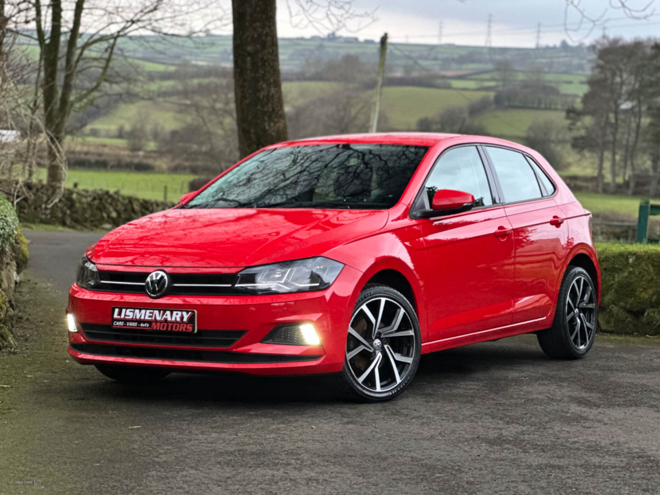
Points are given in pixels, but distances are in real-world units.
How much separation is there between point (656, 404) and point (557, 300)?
1686mm

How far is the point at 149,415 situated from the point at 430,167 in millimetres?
2616

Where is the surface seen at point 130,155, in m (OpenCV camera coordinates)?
(-14.68, -6.76, 71.34)

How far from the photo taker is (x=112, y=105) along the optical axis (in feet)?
114

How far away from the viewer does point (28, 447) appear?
491 cm

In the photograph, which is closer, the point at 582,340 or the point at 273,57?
the point at 582,340

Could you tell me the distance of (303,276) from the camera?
5645 millimetres

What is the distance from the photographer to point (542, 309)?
7.75 meters

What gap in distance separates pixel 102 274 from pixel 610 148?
74860 mm

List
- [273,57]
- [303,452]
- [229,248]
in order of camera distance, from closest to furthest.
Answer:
[303,452] < [229,248] < [273,57]

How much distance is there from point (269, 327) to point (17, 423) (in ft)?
4.94

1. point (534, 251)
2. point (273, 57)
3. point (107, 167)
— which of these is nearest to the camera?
point (534, 251)

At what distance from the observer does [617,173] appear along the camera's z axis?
76.6 m

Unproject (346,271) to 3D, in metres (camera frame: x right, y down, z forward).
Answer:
(0.10, 0.14, 5.77)

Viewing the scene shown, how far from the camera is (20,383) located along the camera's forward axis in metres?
6.59

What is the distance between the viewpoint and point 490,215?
23.5 ft

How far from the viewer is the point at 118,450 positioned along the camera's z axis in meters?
4.87

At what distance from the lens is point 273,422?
5.54 meters

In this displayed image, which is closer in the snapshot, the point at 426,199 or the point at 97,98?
the point at 426,199

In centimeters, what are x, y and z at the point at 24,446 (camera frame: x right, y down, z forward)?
(-155, 101, 493)

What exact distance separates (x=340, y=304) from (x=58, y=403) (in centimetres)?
187

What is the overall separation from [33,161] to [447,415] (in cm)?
724

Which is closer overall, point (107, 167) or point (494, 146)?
point (494, 146)
